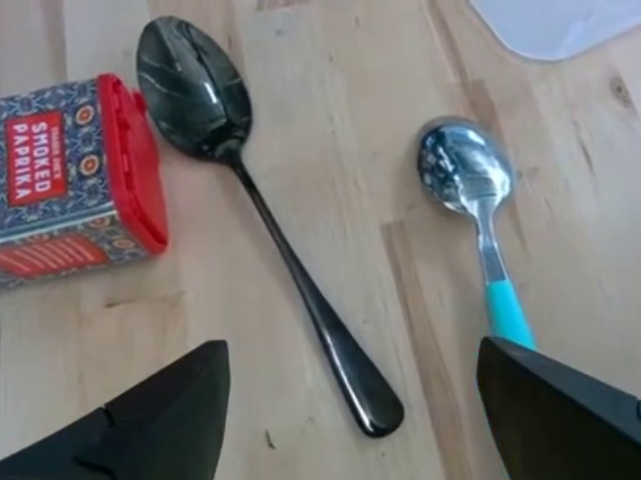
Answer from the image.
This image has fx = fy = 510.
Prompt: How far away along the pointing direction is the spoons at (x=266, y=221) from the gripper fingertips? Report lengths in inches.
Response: 4.7

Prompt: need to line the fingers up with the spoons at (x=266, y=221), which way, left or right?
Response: left

